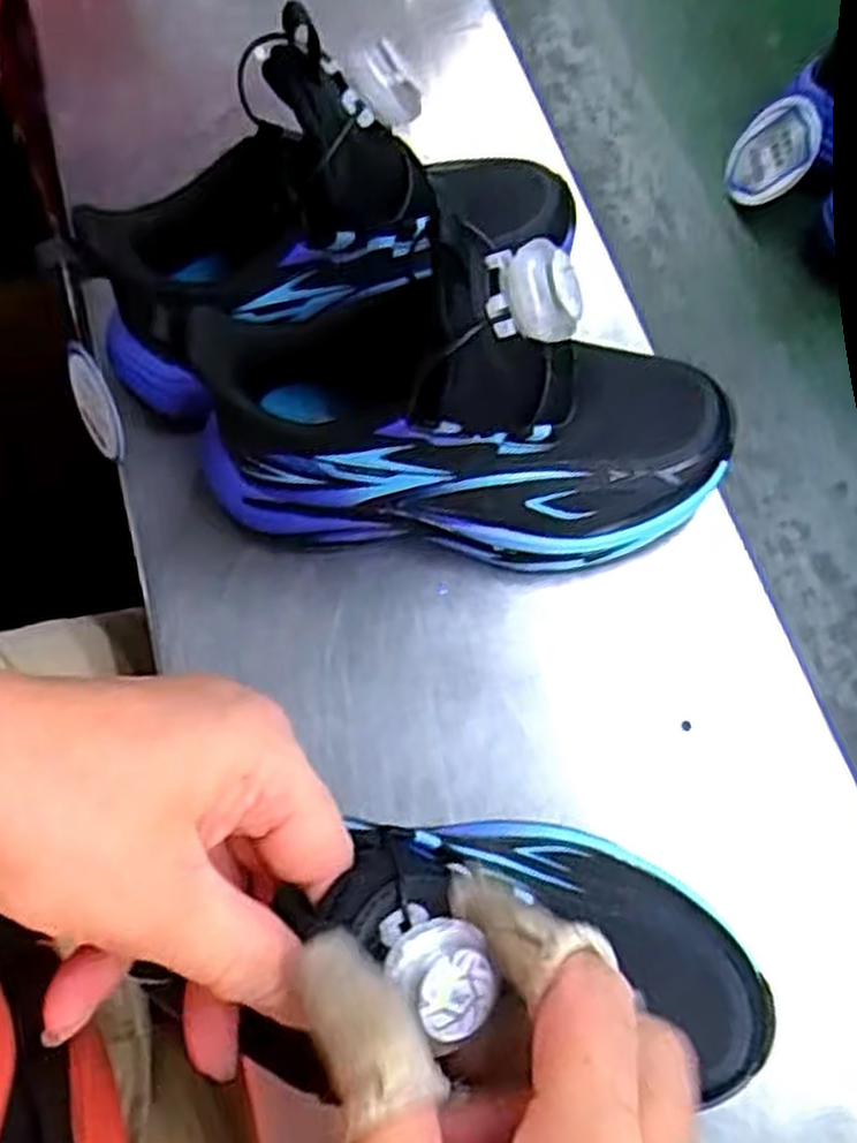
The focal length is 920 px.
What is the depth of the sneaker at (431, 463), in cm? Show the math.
Edges: (190, 360), (734, 436)
Physical size across the line of sight ≈ 20.1 cm
Size in pixels = √((734 − 190)² + (436 − 360)²) = 549 px
Distance = focal length × physical size / size in pixels = 920 × 20.1 / 549 = 33.7 cm
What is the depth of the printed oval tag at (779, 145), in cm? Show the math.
Edges: (813, 102), (732, 203)
Physical size across the line of sight ≈ 6.3 cm
Size in pixels = √((813 − 732)² + (203 − 102)²) = 129 px
Distance = focal length × physical size / size in pixels = 920 × 6.3 / 129 = 44.9 cm
